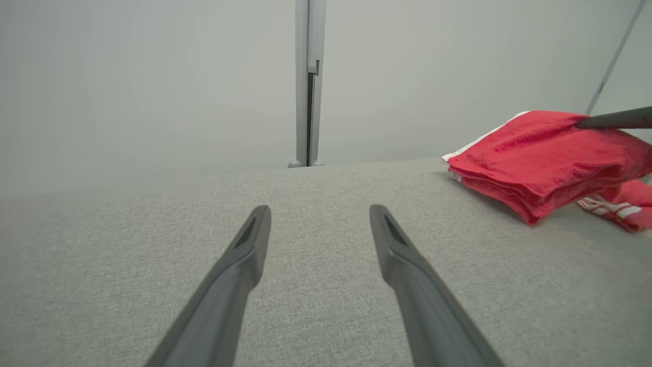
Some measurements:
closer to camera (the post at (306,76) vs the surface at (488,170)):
the surface at (488,170)
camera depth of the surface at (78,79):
20.3 inches
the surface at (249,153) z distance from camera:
27.8 inches
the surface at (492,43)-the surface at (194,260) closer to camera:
the surface at (194,260)
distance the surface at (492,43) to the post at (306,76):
21.6 inches
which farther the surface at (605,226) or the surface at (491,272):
the surface at (605,226)
